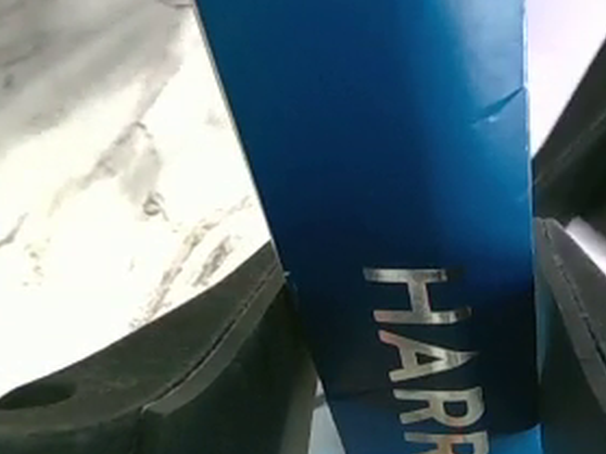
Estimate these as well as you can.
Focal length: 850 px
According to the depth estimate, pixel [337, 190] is 10 cm from the camera.
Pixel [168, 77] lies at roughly 28 cm from the camera.
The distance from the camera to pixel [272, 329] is 11 cm.
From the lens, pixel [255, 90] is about 9 cm away.
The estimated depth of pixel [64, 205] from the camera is 25 cm.
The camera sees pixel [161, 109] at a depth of 28 cm.
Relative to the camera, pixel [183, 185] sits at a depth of 32 cm.
